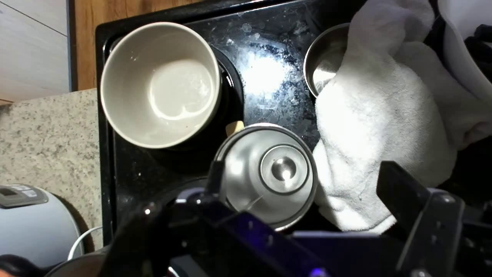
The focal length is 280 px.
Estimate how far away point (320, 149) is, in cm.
35.5
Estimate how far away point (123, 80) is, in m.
0.369
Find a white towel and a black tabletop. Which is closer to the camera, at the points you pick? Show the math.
White towel: pixel (376, 127), depth ≈ 31.0 cm
Black tabletop: pixel (280, 32), depth ≈ 40.5 cm
Depths: 31.0 < 40.5
Closer: white towel
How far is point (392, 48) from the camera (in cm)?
30.7
